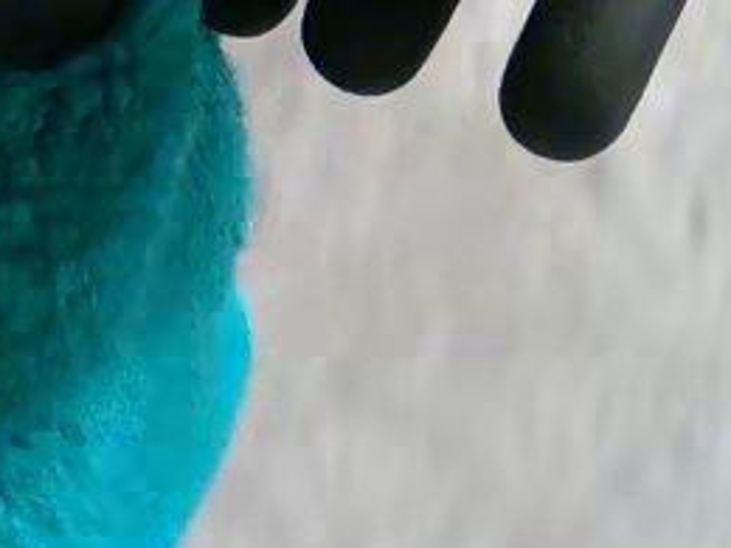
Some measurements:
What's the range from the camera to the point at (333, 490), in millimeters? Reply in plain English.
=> The z-distance from the camera to the point at (333, 490) is 642mm.
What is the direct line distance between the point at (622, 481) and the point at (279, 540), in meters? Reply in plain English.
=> The distance of the point at (622, 481) from the point at (279, 540) is about 0.193m.
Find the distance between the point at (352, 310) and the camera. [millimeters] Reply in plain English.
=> Measured from the camera, the point at (352, 310) is 646mm away.
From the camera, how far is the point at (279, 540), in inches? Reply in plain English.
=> Relative to the camera, the point at (279, 540) sits at a depth of 25.2in.
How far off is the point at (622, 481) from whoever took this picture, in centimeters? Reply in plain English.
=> The z-distance from the camera to the point at (622, 481) is 65.4cm.
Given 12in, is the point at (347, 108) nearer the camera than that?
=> No.
